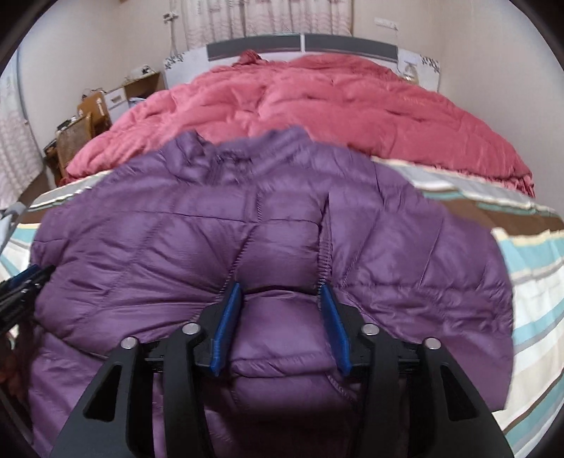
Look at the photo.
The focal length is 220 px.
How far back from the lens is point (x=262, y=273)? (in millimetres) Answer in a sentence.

It's roughly 116mm from the lens.

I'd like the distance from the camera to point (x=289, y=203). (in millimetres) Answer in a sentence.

It's roughly 149mm from the lens.

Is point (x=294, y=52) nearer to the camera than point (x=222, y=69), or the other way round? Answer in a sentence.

That's point (x=222, y=69).

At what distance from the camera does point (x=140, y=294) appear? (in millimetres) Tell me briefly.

Looks like 106mm.

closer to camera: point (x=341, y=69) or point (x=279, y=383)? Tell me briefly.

Point (x=279, y=383), it seems.

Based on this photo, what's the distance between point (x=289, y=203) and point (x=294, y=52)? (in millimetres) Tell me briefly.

2095mm or so.

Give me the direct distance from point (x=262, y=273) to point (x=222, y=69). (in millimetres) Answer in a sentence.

The distance is about 1604mm.

